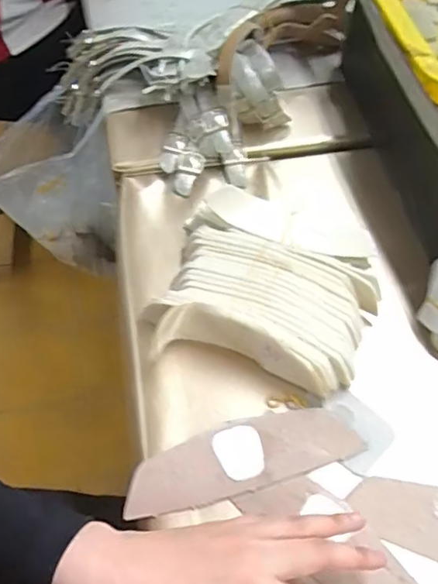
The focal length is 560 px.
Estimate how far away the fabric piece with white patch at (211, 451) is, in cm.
42.1
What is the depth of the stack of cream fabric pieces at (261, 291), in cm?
48.0
